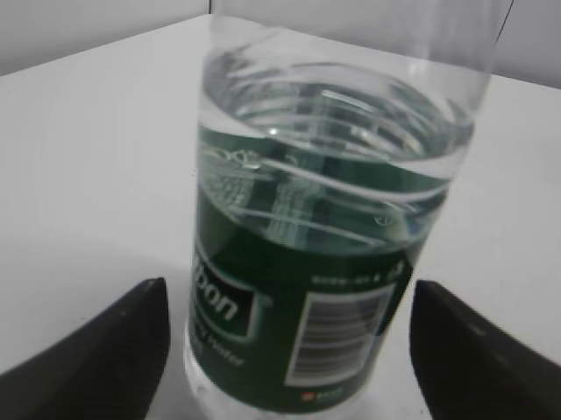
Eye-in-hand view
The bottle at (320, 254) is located 41 mm from the end effector's fingertips.
